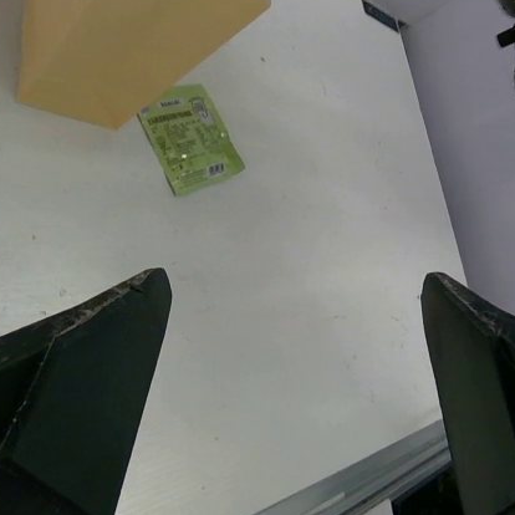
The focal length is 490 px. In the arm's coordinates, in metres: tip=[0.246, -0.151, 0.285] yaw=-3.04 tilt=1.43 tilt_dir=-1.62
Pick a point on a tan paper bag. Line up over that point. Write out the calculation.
Tan paper bag: at (133, 3)
Where the gripper would land: (4, 384)
Gap right in the picture ≈ -0.029 m, after correcting for the viewing angle (in raw pixels, the point is right of the landing spot)
Gap up in the picture ≈ 0.205 m
Picture right, in the arm's axes = (cos(yaw), sin(yaw)) = (cos(-3.04), sin(-3.04)) = (-0.995, -0.101)
Picture up, in the arm's axes = (-sin(yaw), cos(yaw)) = (0.101, -0.995)
Move = gap right * picture right + gap up * picture up = -0.029 * (-0.995, -0.101) + 0.205 * (0.101, -0.995) = (0.050, -0.201) m
New position = tip + move = (0.246, -0.151) + (0.050, -0.201) = (0.296, -0.352) m
Distance to move = sqrt(0.050^2 + (-0.201)^2) = 0.207 m
Lined up before moving (within 0.02 m)? 0.207 >= 0.02, so no
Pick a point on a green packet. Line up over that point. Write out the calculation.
Green packet: at (183, 125)
Where the gripper would land: (4, 384)
Gap right in the picture ≈ 0.086 m
Gap up in the picture ≈ 0.254 m
Picture right, in the arm's axes = (cos(yaw), sin(yaw)) = (cos(-3.04), sin(-3.04)) = (-0.995, -0.101)
Picture up, in the arm's axes = (-sin(yaw), cos(yaw)) = (0.101, -0.995)
Move = gap right * picture right + gap up * picture up = 0.086 * (-0.995, -0.101) + 0.254 * (0.101, -0.995) = (-0.060, -0.261) m
New position = tip + move = (0.246, -0.151) + (-0.060, -0.261) = (0.186, -0.412) m
Distance to move = sqrt((-0.060)^2 + (-0.261)^2) = 0.268 m
Lined up before moving (within 0.02 m)? 0.268 >= 0.02, so no
